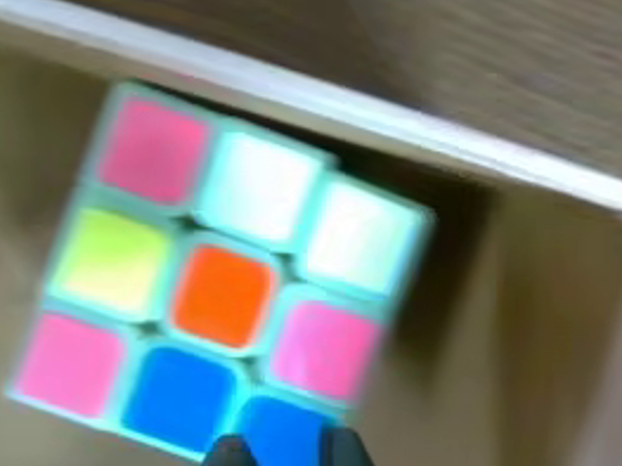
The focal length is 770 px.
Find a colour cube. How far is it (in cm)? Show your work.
Location: (235, 256)
Edges: (60, 236), (377, 348)
Apparent size = √((377 − 60)² + (348 − 236)²) = 336 px
Physical size ≈ 5.7 cm
Depth = focal length × physical size ÷ apparent size = 770 × 5.7 ÷ 336 = 13.1 cm
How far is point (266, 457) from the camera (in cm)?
13.1
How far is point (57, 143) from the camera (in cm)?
18.2
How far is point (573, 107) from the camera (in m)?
0.191
